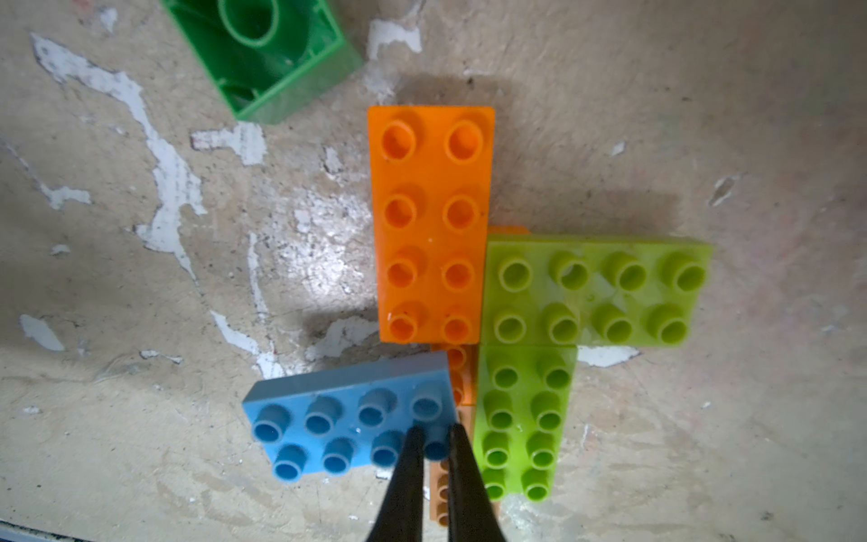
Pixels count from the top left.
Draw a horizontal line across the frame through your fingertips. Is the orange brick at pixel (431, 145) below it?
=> No
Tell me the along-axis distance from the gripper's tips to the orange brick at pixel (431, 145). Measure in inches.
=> About 0.7 inches
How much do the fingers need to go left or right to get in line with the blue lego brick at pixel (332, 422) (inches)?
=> Left 1.2 inches
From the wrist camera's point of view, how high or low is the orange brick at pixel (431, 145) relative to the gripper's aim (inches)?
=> Up 3.1 inches
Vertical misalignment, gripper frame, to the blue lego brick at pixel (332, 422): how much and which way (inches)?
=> Up 0.4 inches
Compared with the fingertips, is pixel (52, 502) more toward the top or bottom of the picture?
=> Bottom
